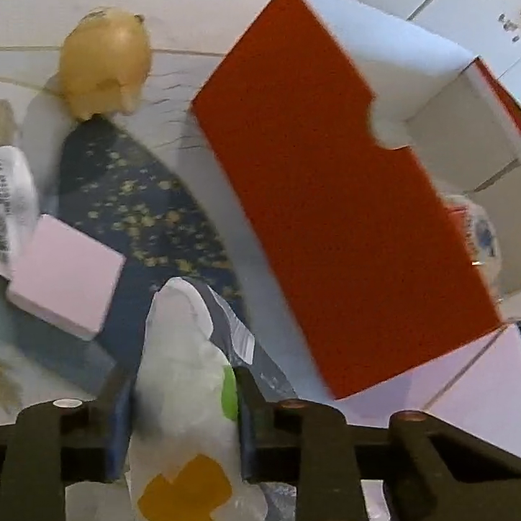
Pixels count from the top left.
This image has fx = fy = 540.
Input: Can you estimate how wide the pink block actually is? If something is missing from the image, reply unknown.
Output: Just about 1.7 inches.
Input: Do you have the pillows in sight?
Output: nope
